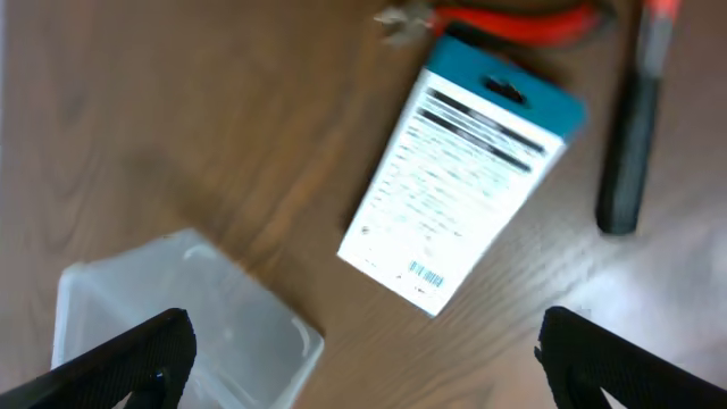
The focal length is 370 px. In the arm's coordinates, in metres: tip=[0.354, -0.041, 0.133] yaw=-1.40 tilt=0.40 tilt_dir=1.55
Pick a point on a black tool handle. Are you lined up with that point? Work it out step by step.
Black tool handle: at (629, 148)
Spot straight below the gripper: (448, 194)
Error right in the picture ≈ 0.081 m
Error up in the picture ≈ 0.030 m
Picture right, in the arm's axes = (cos(yaw), sin(yaw)) = (cos(-1.40), sin(-1.40)) = (0.170, -0.985)
Picture up, in the arm's axes = (-sin(yaw), cos(yaw)) = (0.985, 0.170)
Move = error right × picture right + error up × picture up = 0.081 × (0.170, -0.985) + 0.030 × (0.985, 0.170) = (0.043, -0.075) m
Goal = tip + move = (0.354, -0.041) + (0.043, -0.075) = (0.397, -0.116) m
Distance to move = √(0.043² + (-0.075)²) = 0.086 m
Lined up (within 0.02 m)? 0.086 ≥ 0.02, so no
